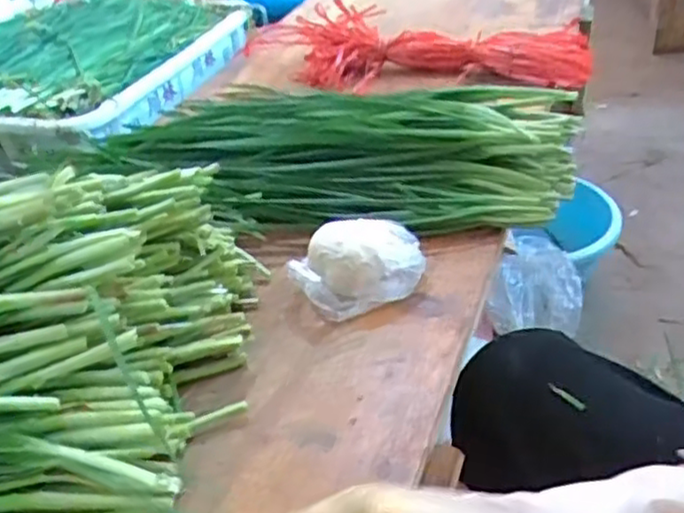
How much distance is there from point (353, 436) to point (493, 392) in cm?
12.1

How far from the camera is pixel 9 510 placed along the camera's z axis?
0.363 m

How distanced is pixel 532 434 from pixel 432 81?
53.6 centimetres

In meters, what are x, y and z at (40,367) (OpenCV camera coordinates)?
(-0.162, 0.059, 0.374)

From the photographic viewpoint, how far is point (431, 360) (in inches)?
18.58

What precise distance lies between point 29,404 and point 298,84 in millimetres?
657

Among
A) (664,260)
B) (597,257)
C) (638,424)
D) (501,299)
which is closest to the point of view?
(638,424)

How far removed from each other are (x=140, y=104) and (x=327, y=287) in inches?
39.42

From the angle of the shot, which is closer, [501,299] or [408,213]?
[408,213]

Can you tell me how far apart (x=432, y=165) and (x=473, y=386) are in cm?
19.5

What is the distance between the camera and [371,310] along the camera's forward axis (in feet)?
1.681

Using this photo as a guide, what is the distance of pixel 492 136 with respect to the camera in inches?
23.15

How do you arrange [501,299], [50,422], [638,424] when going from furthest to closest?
[501,299], [638,424], [50,422]

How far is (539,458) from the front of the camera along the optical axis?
48.3 cm

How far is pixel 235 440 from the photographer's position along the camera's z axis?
43.3cm

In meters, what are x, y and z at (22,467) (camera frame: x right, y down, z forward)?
(-0.165, 0.109, 0.360)

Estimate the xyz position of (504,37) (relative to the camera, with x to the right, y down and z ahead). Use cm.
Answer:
(19.4, -26.1, 84.6)

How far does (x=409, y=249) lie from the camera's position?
1.753ft

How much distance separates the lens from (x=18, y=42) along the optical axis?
140.8 centimetres

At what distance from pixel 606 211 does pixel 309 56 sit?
23.14 inches

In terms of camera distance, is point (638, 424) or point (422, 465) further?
point (638, 424)

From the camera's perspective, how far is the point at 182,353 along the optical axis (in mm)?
452

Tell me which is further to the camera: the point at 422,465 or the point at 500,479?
the point at 500,479
